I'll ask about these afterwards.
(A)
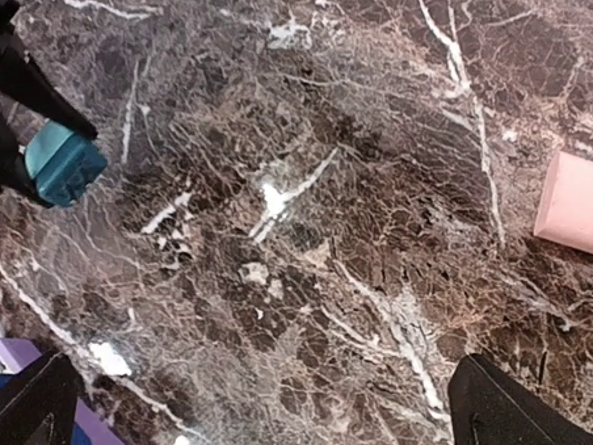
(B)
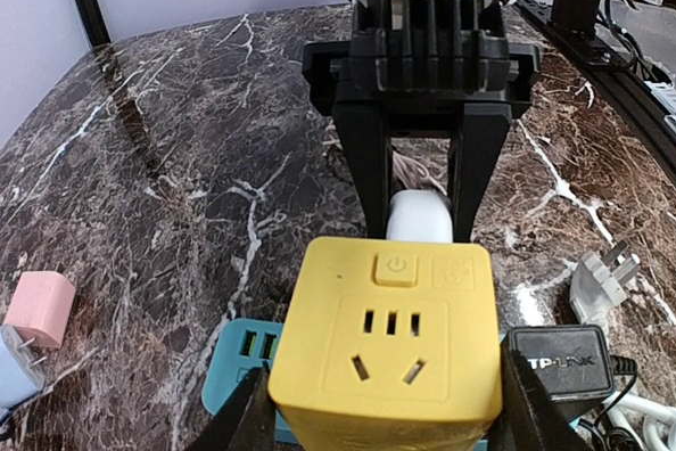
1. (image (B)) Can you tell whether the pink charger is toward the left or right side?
Left.
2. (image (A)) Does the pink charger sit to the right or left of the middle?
Right.
